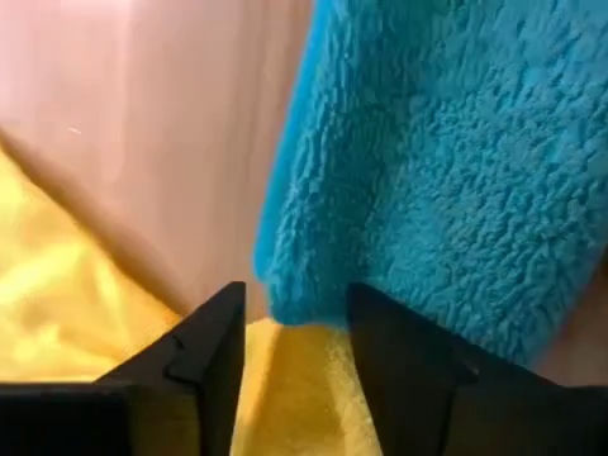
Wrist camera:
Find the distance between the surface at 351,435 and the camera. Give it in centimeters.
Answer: approximately 13.1 cm
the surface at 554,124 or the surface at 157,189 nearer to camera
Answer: the surface at 554,124
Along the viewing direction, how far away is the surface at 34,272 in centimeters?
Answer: approximately 18.7 cm
